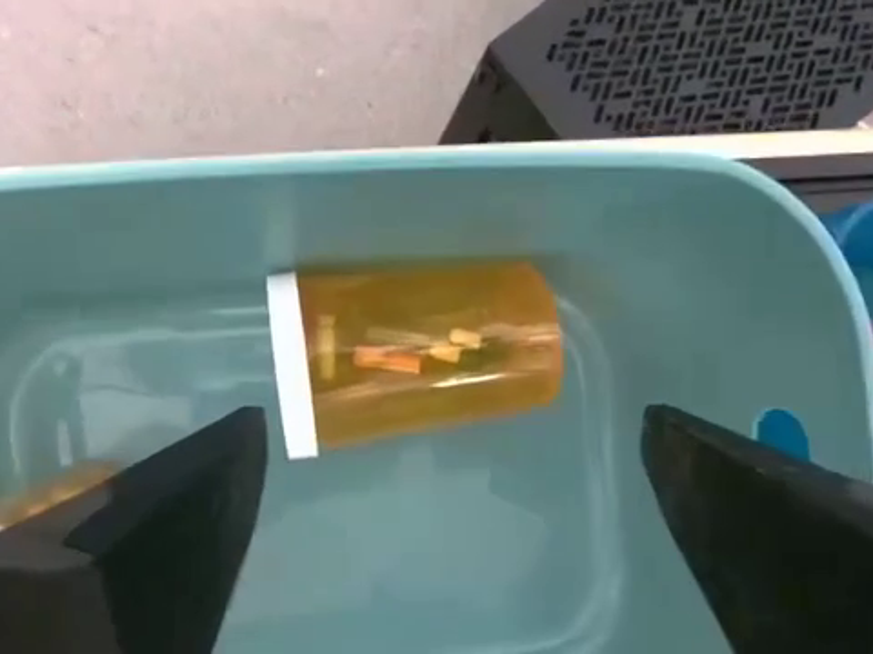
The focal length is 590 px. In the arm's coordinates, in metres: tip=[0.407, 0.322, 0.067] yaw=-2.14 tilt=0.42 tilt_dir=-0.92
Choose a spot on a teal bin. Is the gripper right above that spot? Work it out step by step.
Teal bin: at (42, 326)
Where the gripper would land: (424, 417)
Error right in the picture: about -0.098 m
Error up in the picture: about 0.023 m
Picture right, in the arm's axes = (cos(yaw), sin(yaw)) = (cos(-2.14), sin(-2.14)) = (-0.539, -0.842)
Picture up, in the arm's axes = (-sin(yaw), cos(yaw)) = (0.842, -0.539)
Move = error right * picture right + error up * picture up = -0.098 * (-0.539, -0.842) + 0.023 * (0.842, -0.539) = (0.072, 0.070) m
Goal = tip + move = (0.407, 0.322) + (0.072, 0.070) = (0.479, 0.392) m
Length of the move = sqrt(0.072^2 + 0.070^2) = 0.100 m
Lined up (within 0.02 m)? 0.100 >= 0.02, so no
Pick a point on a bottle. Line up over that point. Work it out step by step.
Bottle: at (419, 346)
Where the gripper would land: (424, 417)
Error right in the picture: about -0.003 m
Error up in the picture: about 0.017 m
Picture right, in the arm's axes = (cos(yaw), sin(yaw)) = (cos(-2.14), sin(-2.14)) = (-0.539, -0.842)
Picture up, in the arm's axes = (-sin(yaw), cos(yaw)) = (0.842, -0.539)
Move = error right * picture right + error up * picture up = -0.003 * (-0.539, -0.842) + 0.017 * (0.842, -0.539) = (0.016, -0.007) m
Goal = tip + move = (0.407, 0.322) + (0.016, -0.007) = (0.423, 0.315) m
Length of the move = sqrt(0.016^2 + (-0.007)^2) = 0.017 m
Lined up to begin with (within 0.02 m)? 0.017 < 0.02, so yes
